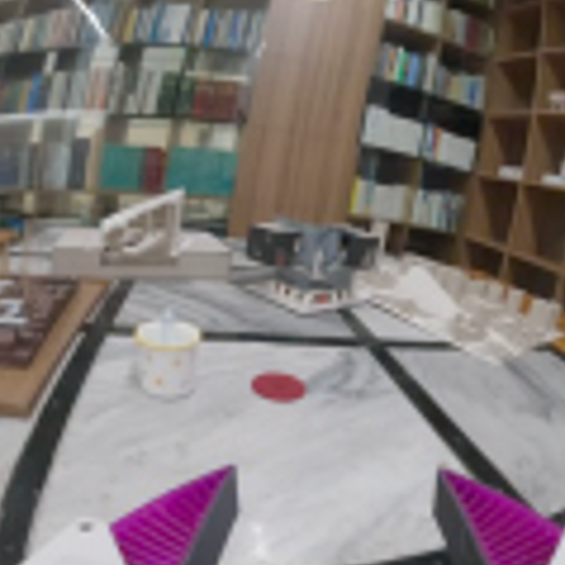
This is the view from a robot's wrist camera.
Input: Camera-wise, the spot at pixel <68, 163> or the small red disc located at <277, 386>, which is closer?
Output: small red disc located at <277, 386>
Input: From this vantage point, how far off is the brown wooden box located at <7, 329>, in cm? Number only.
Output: 58
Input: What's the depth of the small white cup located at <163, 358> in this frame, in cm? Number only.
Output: 56
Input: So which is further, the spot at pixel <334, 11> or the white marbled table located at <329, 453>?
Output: spot at pixel <334, 11>
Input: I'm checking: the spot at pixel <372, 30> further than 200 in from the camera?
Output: No.
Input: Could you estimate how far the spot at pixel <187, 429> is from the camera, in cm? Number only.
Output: 52
